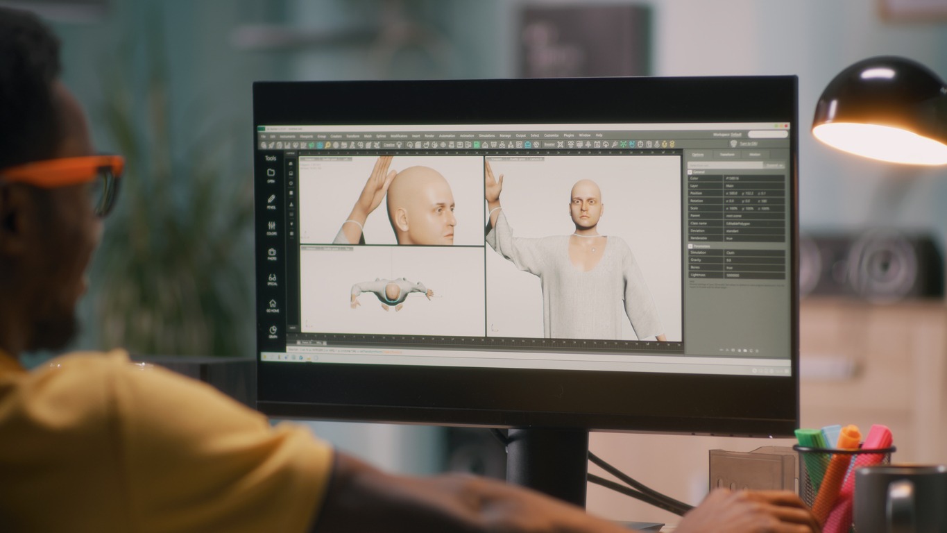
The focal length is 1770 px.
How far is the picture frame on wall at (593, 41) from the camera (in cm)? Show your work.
Opposite edges: (518, 40), (651, 40)
Actual size ~ 30.1 cm
Apparent size = 651 - 518 = 133 px
Depth = focal length * actual size / apparent size = 1770 * 30.1 / 133 = 400.6 cm
